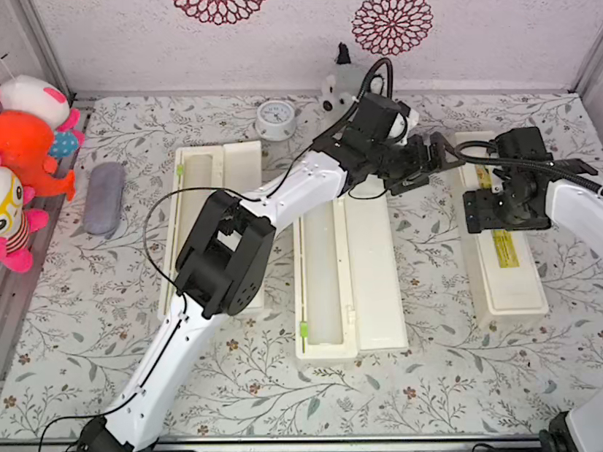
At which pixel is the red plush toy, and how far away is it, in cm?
(20, 140), 88.8 cm
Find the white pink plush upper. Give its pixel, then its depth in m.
(21, 92), 0.959 m
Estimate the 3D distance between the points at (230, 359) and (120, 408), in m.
0.237
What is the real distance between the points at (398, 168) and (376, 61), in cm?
17.6
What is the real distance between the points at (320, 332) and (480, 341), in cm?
27.3
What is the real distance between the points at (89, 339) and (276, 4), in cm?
71.4
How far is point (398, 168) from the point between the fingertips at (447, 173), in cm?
12.3
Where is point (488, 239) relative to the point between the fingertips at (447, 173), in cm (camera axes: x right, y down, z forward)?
4.8, 10.5, -6.8
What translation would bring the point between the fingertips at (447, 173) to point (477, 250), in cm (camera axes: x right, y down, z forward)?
3.0, 12.2, -6.6
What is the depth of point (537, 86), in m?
1.283
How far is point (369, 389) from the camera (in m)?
0.838
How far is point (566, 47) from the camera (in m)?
1.195
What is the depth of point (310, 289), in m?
0.867
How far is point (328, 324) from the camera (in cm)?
83.2
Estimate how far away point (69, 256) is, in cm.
98.2
